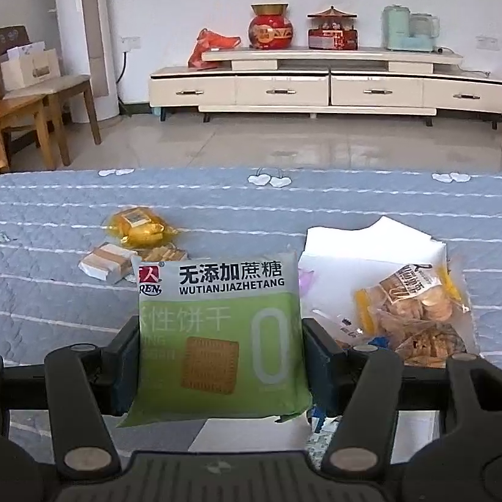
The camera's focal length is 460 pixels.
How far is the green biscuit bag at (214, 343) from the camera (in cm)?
12.1
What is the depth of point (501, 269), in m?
0.410
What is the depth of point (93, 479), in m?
0.055
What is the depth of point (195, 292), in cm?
12.0
